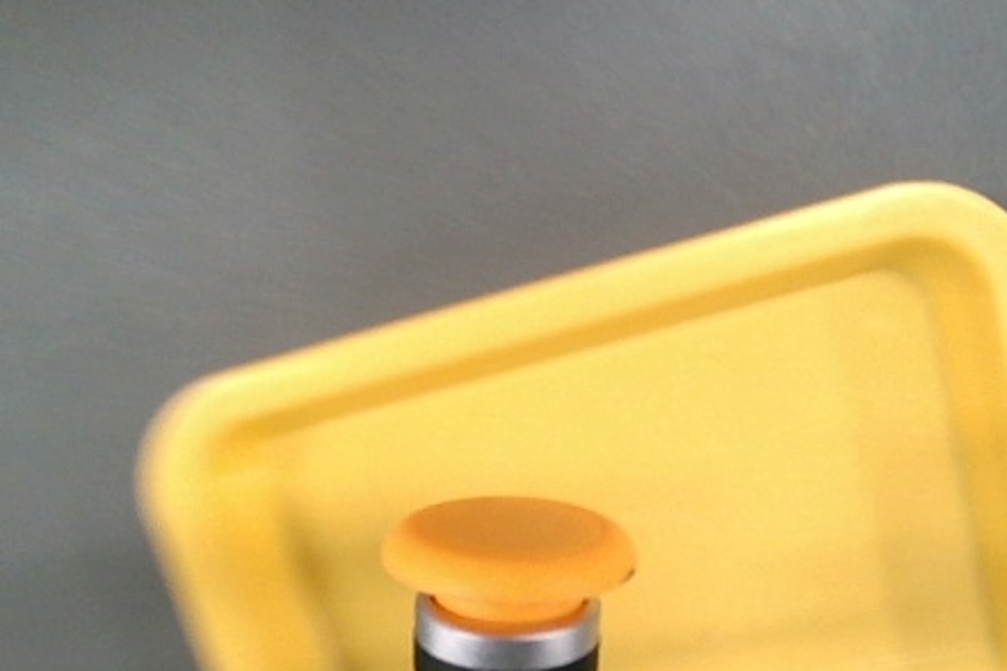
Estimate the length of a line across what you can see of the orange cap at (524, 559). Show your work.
Physical span ≈ 4.3 cm
Endpoints: (385, 546), (635, 571)
Span in the image = √((635 - 385)² + (571 - 546)²) = 251 px
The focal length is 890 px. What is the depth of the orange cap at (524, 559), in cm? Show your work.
Distance from the camera = focal length · physical span / span in the image = 890 · 4.3 / 251 = 15.2 cm
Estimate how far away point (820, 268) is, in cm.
25.4
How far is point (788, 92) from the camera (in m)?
0.261
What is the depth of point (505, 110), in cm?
26.7
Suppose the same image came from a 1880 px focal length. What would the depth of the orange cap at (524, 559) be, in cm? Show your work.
Distance from the camera = focal length · physical span / span in the image = 1880 · 4.3 / 251 = 32.2 cm
